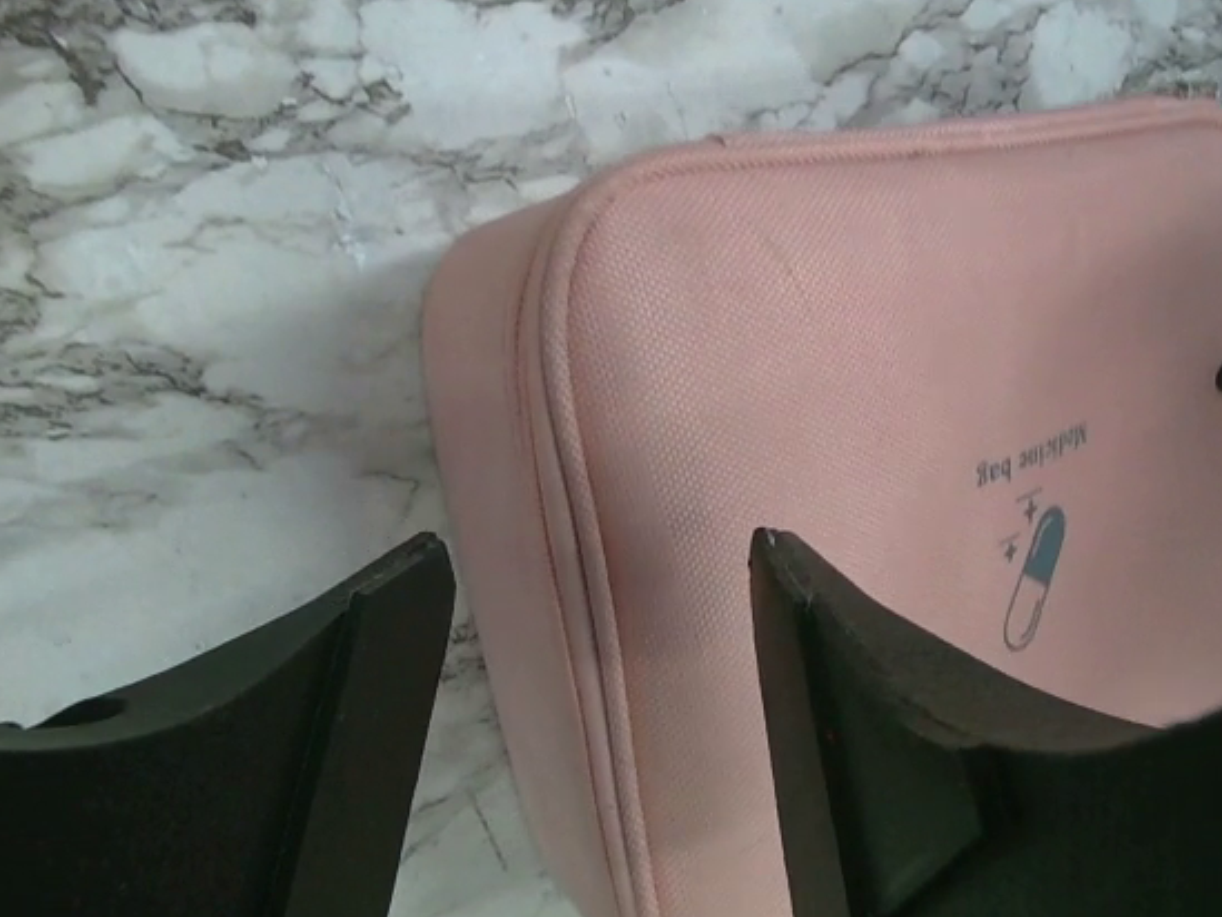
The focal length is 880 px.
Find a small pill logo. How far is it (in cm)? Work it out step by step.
Location: (1040, 564)
Edges: (1012, 648), (1059, 508)
Span in pixels = √((1059 − 1012)² + (648 − 508)²) = 148 px
Actual span ≈ 3.9 cm
Distance = focal length × actual span / span in pixels = 880 × 3.9 / 148 = 23.2 cm
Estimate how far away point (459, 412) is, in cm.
21.8
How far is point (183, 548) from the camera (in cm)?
22.0
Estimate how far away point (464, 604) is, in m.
0.258
